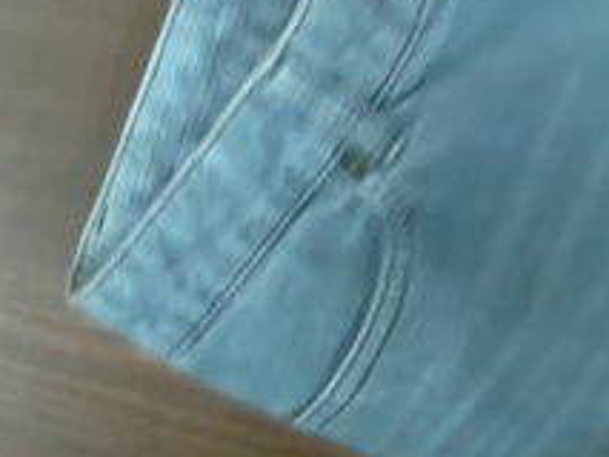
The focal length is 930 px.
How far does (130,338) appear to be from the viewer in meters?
0.35

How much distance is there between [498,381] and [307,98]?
0.13 m

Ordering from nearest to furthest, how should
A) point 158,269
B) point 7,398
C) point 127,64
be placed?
point 127,64 < point 158,269 < point 7,398

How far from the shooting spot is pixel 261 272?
32.7cm

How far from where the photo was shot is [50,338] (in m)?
0.35

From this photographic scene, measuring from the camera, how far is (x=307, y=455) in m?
0.37

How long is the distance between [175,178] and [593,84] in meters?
0.15

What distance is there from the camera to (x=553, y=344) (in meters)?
0.34

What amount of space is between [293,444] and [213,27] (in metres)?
0.17

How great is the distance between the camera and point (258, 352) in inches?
13.45

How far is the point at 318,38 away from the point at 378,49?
2.0 cm

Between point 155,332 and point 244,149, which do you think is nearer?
point 244,149

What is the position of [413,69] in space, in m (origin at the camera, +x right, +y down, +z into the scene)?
(0.036, -0.053, 0.309)

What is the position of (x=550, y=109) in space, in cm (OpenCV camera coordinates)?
(8.4, -4.1, 31.7)

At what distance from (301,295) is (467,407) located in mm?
78

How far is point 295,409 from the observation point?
1.155 ft

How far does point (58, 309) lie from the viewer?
1.126 feet

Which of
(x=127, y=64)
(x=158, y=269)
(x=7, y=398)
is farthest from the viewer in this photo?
(x=7, y=398)

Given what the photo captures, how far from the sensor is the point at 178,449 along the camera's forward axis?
0.37m

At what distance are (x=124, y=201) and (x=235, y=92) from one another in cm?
5.5

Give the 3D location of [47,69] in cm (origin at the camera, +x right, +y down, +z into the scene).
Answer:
(-8.6, -5.3, 30.6)

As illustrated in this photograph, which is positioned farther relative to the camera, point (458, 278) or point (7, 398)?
point (7, 398)
